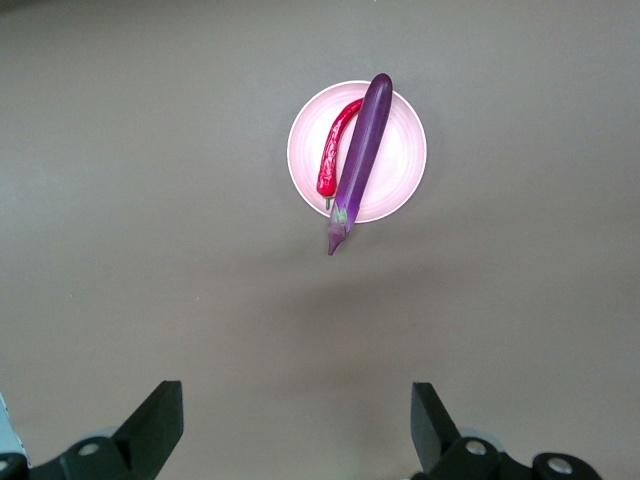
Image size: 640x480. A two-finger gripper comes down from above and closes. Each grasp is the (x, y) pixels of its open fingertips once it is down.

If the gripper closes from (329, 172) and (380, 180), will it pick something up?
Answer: Yes

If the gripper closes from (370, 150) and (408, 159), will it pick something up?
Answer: No

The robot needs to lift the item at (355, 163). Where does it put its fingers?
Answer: [[336, 165], [376, 176]]

